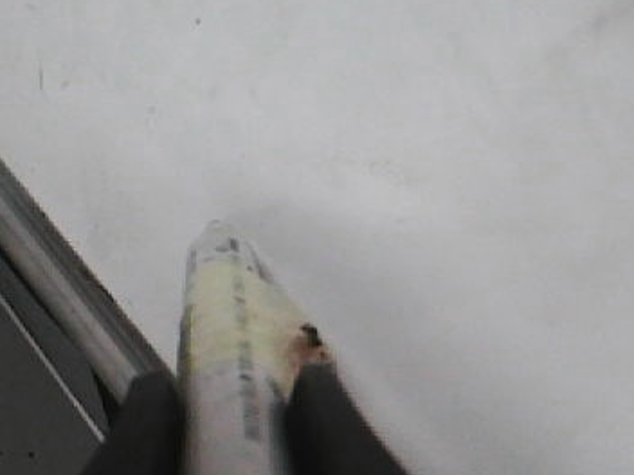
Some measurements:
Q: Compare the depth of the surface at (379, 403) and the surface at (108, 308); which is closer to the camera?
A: surface at (379, 403)
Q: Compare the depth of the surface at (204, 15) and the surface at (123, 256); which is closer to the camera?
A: surface at (204, 15)
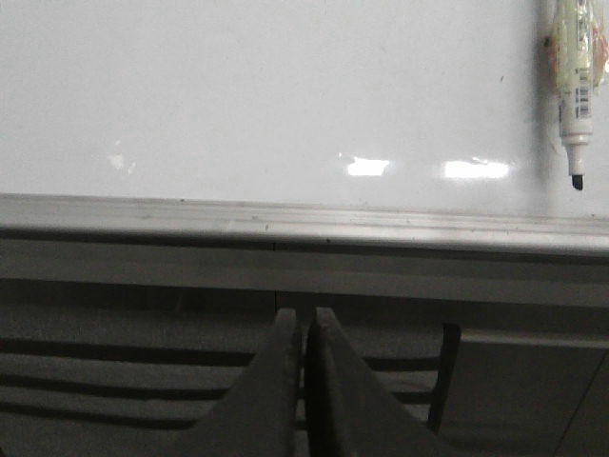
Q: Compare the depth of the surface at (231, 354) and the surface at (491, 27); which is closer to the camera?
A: surface at (491, 27)
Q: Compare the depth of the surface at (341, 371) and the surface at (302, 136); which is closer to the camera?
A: surface at (341, 371)
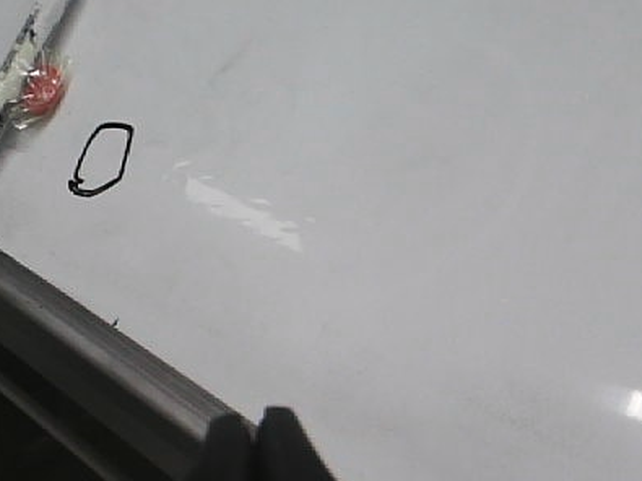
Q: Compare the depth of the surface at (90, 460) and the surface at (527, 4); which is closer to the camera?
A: surface at (527, 4)
